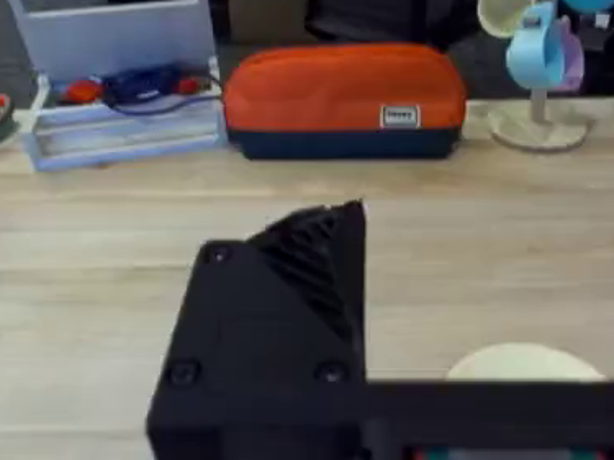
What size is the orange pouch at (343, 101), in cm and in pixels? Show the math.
Actual size ≈ 22.9 cm
Endpoints: (225, 101), (464, 101)
Size in the image = 464 − 225 = 239 px
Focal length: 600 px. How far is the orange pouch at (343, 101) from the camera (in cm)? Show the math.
Depth = focal length × actual size / size in the image = 600 × 22.9 / 239 = 57.5 cm
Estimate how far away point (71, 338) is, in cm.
39.9
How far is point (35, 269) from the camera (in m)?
0.46
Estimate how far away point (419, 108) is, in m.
0.56
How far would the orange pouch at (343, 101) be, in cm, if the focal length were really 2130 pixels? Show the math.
Depth = focal length × actual size / size in the image = 2130 × 22.9 / 239 = 204.1 cm
